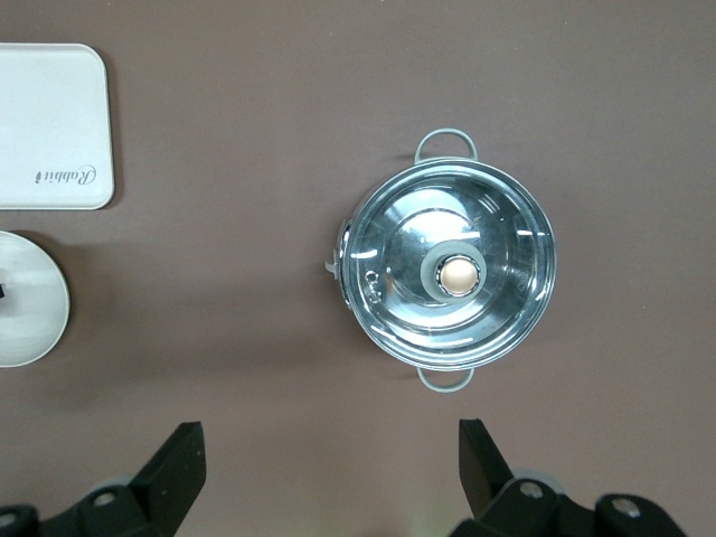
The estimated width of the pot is 242 mm.
